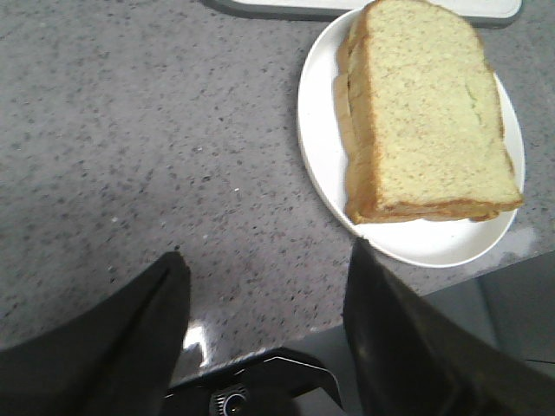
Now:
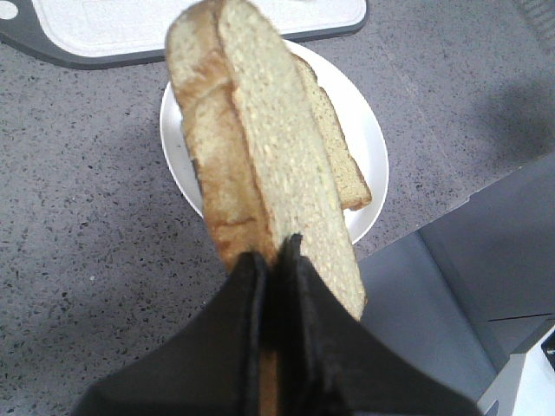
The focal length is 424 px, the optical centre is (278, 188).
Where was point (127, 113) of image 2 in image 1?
[265, 69]
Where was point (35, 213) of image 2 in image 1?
[162, 156]
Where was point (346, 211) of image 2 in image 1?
[466, 221]
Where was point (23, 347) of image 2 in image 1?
hidden
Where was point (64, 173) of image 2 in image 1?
[196, 121]
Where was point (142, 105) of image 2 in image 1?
[280, 64]
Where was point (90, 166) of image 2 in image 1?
[221, 119]
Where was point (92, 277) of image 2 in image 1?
[205, 236]
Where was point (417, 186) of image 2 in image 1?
[542, 209]
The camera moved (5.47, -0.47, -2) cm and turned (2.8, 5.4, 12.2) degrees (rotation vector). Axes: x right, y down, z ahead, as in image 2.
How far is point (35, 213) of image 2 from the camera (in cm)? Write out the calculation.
Match in image 1: (162, 156)
Lens distortion: small
Corrected for the turn = (162, 156) rotated by (-2.8, -5.4, -12.2) degrees = (116, 206)
Parallax in x = 116 - 35 = 81 px
Pixels from centre = 116 - 278 = -162 px
Depth = (focal length × move right - pixels from centre × move ahead) / parallax = (424 × 5.47 - (-162) × (-2)) / 81 = (2319.28 - 324) / 81 = 1995.28 / 81 = 24.6 cm
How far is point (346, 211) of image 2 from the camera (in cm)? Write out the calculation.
Match in image 1: (466, 221)
Lens distortion: small
Corrected for the turn = (466, 221) rotated by (-2.8, -5.4, -12.2) degrees = (425, 205)
Parallax in x = 425 - 346 = 79 px
Pixels from centre = 425 - 278 = 147 px
Depth = (focal length × move right - pixels from centre × move ahead) / parallax = (424 × 5.47 - 147 × (-2)) / 79 = (2319.28 - (-294)) / 79 = 2613.28 / 79 = 33.1 cm
